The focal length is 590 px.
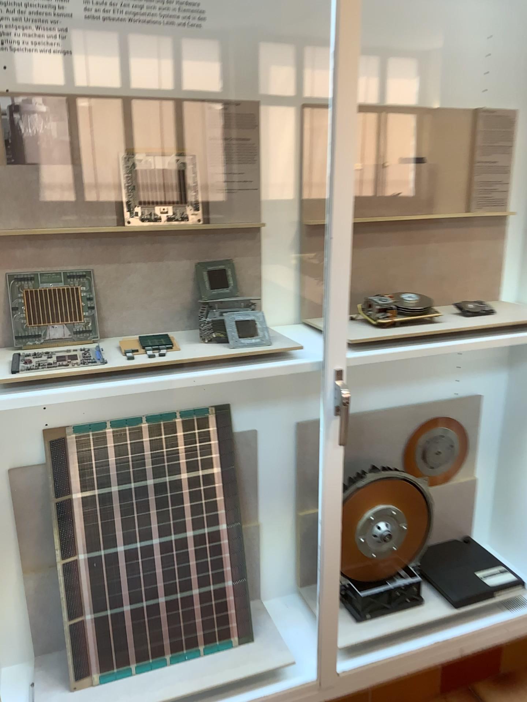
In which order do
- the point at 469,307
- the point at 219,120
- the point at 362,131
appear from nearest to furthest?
1. the point at 219,120
2. the point at 362,131
3. the point at 469,307

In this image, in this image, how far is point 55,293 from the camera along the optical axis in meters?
1.45

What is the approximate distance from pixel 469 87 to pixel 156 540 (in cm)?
162

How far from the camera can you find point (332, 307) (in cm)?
142

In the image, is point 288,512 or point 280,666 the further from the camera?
point 288,512

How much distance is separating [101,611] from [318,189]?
1327 mm

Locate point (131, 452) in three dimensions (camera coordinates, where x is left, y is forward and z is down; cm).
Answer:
(37, 166, 31)

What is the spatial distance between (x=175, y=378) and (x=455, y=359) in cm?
109

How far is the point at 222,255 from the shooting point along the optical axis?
5.29 ft

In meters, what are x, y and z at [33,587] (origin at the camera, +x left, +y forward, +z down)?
(0.66, 1.68, 0.70)

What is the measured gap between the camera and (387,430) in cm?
198

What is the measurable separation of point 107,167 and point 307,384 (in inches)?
34.4

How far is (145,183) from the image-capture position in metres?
1.42

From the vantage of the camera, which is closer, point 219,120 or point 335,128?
point 335,128

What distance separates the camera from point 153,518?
1.68 meters

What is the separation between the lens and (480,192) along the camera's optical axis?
1831 mm

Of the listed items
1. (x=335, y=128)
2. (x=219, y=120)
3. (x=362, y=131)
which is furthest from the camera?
(x=362, y=131)

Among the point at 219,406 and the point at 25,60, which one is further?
the point at 219,406

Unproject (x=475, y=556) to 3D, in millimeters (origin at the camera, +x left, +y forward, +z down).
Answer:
(-751, 2074, 755)

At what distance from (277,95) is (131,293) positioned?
655mm

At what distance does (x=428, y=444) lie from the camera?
6.70 feet

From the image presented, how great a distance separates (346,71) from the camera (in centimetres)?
134

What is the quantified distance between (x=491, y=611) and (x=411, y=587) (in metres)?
0.29
